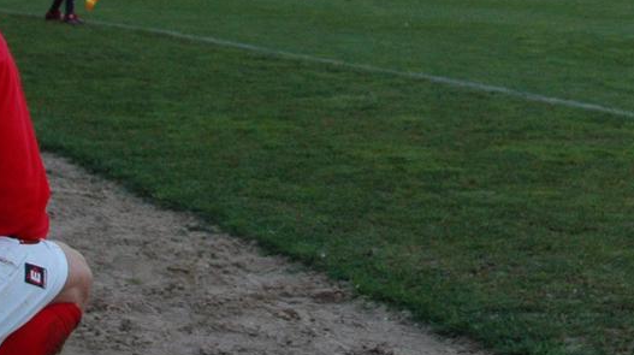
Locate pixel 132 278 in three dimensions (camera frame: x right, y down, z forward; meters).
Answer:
(-0.76, 0.42, 6.03)

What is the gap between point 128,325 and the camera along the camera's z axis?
532 centimetres

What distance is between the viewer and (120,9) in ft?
72.1

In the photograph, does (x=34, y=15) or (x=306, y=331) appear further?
(x=34, y=15)

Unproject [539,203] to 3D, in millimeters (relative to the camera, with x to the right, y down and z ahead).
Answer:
(1093, 130, 7141)

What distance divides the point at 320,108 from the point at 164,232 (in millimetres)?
4094

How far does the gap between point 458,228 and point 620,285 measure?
1.21 meters

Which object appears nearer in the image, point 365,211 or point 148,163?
point 365,211

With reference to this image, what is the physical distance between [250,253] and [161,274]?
1.57ft

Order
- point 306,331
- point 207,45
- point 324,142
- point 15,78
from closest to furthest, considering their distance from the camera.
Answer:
point 15,78, point 306,331, point 324,142, point 207,45

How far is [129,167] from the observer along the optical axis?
8.40 m

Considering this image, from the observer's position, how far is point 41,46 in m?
15.7

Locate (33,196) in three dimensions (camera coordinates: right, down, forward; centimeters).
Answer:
(-67, 5, 347)

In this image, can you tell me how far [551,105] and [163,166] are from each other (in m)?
3.57

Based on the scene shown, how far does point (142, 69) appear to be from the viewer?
531 inches

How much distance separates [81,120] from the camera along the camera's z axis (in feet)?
34.0

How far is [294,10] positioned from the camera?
21.7 meters

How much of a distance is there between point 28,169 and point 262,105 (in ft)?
24.9

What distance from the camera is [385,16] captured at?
20.3 m

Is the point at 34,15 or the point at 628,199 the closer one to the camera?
the point at 628,199

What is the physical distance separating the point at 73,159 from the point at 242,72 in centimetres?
447

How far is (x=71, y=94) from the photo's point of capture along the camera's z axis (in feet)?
38.6

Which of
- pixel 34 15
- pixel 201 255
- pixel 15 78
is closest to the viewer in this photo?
pixel 15 78
